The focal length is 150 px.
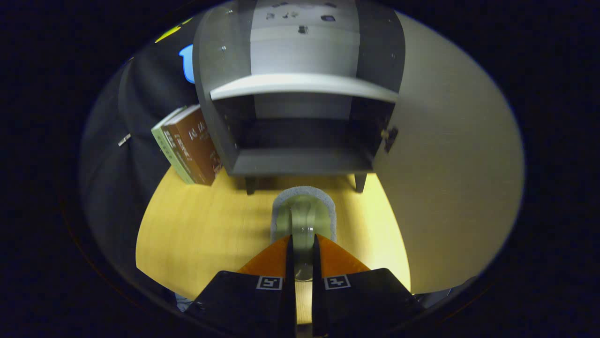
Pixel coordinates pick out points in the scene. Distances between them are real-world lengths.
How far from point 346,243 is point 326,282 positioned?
278 mm

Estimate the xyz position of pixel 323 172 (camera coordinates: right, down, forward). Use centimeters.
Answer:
(4.1, -0.7, 31.8)

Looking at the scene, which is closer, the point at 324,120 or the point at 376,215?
the point at 376,215

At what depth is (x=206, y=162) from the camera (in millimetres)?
385

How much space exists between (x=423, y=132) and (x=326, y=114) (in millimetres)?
412

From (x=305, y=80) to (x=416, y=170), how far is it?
23.7cm

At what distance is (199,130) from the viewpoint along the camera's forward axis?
322 millimetres

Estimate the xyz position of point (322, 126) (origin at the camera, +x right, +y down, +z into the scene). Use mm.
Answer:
(58, -176, 466)

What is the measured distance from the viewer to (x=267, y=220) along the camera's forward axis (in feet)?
1.137

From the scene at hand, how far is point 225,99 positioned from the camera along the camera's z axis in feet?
0.765

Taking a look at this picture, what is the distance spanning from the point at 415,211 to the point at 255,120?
0.537 meters

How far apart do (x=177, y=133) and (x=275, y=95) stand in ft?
1.114

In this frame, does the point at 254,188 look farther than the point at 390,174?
Yes

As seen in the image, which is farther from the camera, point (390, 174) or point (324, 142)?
point (324, 142)

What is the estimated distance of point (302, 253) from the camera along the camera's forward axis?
11.5 centimetres

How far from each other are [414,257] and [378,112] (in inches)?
13.26

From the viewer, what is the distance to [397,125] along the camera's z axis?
0.224 m

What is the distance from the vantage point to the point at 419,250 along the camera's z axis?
6.21 inches

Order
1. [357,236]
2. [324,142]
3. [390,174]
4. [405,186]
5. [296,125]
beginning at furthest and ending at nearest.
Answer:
[296,125]
[324,142]
[357,236]
[390,174]
[405,186]

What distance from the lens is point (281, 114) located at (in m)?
0.509

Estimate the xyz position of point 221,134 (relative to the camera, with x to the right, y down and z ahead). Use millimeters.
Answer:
(-152, -86, 244)

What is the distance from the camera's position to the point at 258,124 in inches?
18.58

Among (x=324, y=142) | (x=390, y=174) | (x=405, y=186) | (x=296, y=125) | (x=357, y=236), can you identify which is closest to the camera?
(x=405, y=186)
